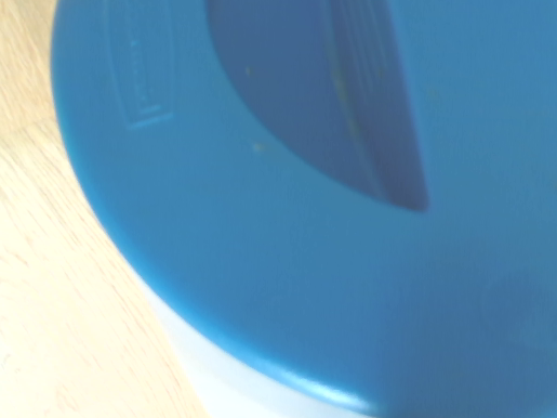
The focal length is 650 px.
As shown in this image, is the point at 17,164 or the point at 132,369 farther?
the point at 132,369

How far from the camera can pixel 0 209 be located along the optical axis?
0.38m

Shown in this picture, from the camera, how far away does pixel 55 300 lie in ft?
1.40

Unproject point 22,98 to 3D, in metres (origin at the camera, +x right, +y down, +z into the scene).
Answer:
(-0.136, -0.059, 0.347)

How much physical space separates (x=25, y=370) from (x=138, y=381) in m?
0.08

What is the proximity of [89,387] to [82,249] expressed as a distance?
0.403ft

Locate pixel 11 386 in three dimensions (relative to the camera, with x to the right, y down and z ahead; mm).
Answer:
(-184, 122, 460)

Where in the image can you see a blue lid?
(357,169)

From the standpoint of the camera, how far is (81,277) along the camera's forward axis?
42.2 cm

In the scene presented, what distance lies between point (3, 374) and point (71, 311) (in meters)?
0.07

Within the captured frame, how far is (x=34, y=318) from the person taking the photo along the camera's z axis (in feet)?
1.42

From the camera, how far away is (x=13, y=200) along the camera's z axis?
380 millimetres

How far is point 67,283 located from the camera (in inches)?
16.60

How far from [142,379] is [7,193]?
7.09 inches

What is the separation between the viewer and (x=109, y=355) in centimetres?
46.5

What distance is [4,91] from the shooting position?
34.4 centimetres
